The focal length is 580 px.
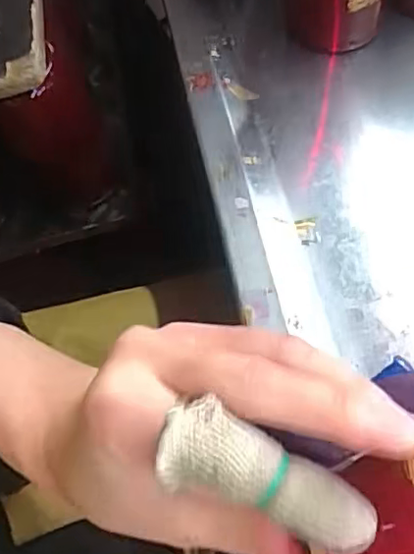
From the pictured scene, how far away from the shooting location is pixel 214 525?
220mm

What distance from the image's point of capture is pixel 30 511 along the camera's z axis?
34.9 cm

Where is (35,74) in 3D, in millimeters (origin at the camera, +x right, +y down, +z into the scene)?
(-117, -142, 404)

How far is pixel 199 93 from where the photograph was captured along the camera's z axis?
406 mm

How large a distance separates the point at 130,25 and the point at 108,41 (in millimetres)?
47

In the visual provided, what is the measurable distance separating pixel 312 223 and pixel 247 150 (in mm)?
69

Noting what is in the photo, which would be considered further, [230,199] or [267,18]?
[267,18]

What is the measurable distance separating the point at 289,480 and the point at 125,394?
0.060 metres

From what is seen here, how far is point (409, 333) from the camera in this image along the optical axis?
12.24 inches

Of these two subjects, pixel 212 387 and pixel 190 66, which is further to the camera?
pixel 190 66

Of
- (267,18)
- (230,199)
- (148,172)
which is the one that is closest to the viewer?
(230,199)

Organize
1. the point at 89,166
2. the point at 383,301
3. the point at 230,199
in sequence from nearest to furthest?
the point at 383,301
the point at 230,199
the point at 89,166

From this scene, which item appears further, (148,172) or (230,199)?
(148,172)

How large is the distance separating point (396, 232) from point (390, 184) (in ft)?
0.115

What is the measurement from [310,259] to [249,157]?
0.082 meters

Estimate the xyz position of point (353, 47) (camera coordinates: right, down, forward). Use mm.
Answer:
(109, -170, 404)

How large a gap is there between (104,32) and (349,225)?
1.552ft

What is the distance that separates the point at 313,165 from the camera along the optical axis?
0.367m

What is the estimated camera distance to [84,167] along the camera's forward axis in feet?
1.760

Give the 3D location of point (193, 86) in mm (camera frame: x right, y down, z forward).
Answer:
(-9, -138, 409)

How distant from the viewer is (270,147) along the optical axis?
0.380 m

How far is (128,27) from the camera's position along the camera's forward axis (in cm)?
69.8

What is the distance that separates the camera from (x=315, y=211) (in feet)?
1.161
